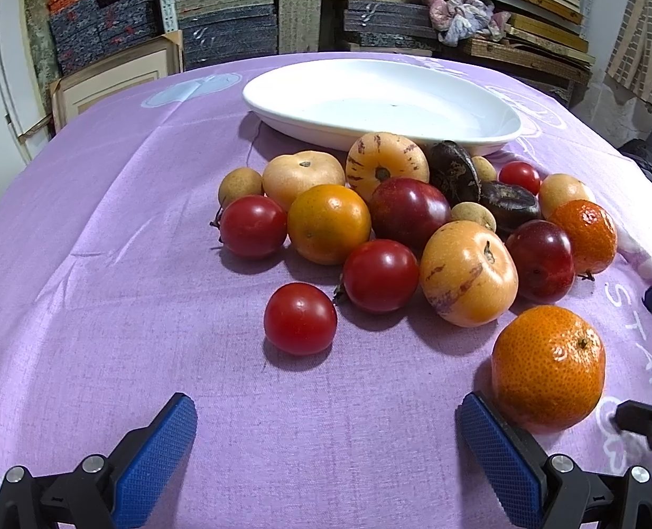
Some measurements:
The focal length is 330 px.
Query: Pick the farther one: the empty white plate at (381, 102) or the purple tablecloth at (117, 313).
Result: the empty white plate
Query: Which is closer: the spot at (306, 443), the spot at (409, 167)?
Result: the spot at (306, 443)
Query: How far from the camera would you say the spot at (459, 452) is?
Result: ~3.8 in
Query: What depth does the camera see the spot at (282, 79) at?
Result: ~12.3 in
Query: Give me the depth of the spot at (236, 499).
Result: ~3.4 in
